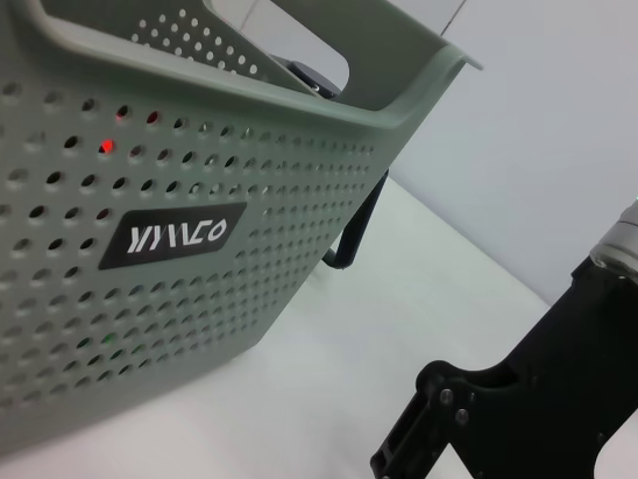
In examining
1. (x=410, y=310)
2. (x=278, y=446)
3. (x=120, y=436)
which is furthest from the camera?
(x=410, y=310)

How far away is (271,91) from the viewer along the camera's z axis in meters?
0.20

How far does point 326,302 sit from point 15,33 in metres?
0.39

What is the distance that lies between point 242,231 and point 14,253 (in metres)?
0.10

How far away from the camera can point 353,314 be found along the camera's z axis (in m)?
0.52

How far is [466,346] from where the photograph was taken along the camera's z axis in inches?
23.59

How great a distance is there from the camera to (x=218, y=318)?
0.983 feet

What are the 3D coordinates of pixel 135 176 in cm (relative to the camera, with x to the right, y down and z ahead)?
(-5.0, -1.7, 19.2)

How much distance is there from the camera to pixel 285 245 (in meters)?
0.31

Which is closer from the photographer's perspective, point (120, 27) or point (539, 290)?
point (120, 27)

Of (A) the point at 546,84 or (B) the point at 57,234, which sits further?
(A) the point at 546,84

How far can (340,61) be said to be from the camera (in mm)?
783

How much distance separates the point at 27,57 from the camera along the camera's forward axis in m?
0.14

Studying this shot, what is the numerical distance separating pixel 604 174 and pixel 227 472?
0.70 metres

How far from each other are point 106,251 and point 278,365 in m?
0.21

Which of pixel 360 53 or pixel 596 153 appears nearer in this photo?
pixel 360 53

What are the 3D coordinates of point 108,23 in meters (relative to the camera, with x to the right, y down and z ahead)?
(-0.130, -0.134, 0.444)

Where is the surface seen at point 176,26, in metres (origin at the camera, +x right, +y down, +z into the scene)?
(-0.088, -0.131, 0.440)

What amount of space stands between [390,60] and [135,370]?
0.21 m

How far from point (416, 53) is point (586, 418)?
0.21 meters

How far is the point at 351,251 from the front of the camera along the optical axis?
0.51 m

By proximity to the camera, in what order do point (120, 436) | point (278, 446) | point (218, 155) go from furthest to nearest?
1. point (278, 446)
2. point (120, 436)
3. point (218, 155)

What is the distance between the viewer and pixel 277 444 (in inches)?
13.48
